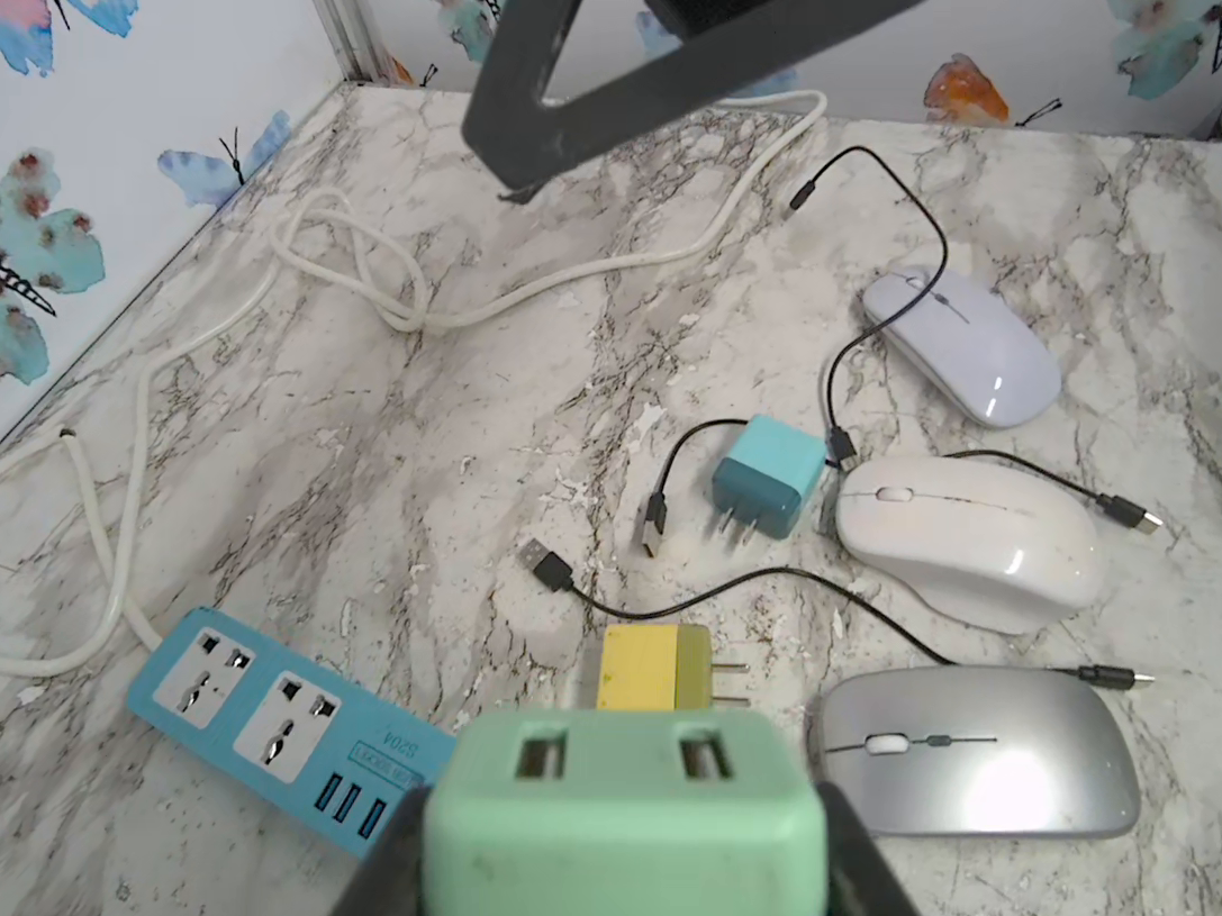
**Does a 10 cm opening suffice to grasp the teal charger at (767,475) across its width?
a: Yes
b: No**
a

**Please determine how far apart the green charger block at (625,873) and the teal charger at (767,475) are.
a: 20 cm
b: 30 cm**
b

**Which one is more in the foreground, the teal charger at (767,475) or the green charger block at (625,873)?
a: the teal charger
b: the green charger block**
b

